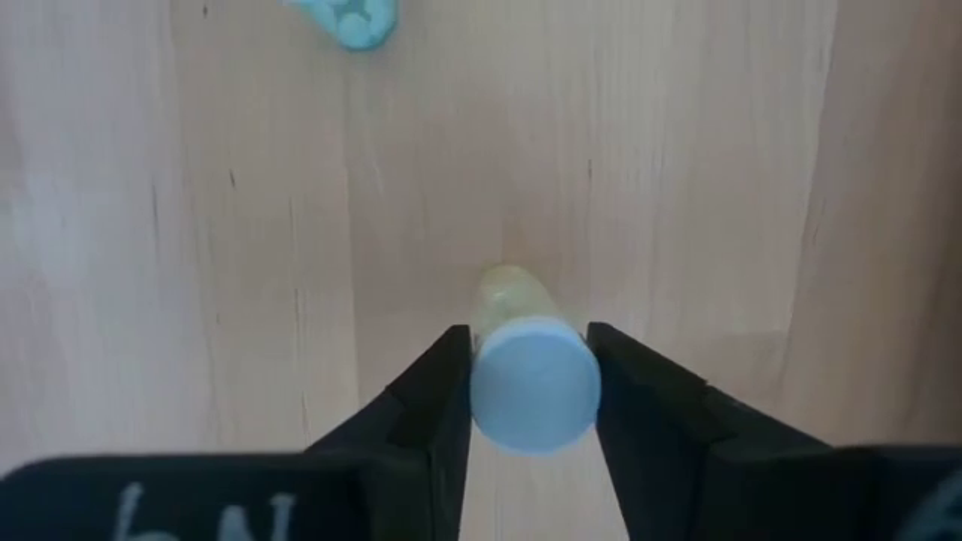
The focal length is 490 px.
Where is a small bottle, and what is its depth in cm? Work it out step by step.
Pixel: (535, 374)
Edge pixels: (475, 360), (595, 360)
Apparent size = 595 - 475 = 120 px
Real size ≈ 2.2 cm
Depth = focal length · real size / apparent size = 490 · 2.2 / 120 = 9.0 cm
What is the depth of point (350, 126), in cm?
14.1
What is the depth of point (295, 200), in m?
0.145
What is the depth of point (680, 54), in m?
0.139
